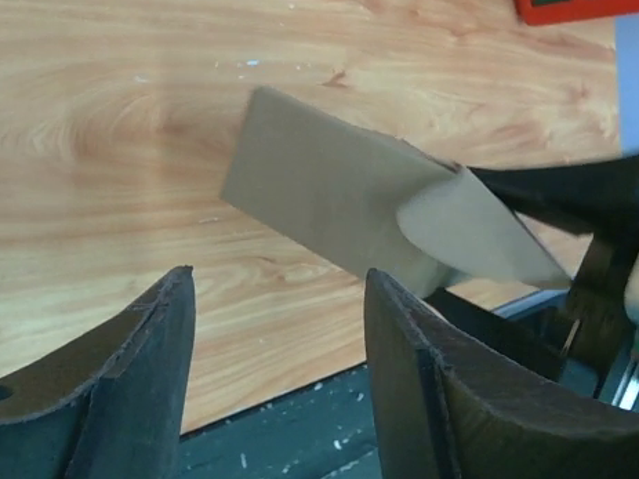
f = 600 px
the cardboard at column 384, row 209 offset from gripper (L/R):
right: 1.5 inches
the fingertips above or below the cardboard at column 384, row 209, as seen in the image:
below
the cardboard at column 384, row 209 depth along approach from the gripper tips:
2.4 inches
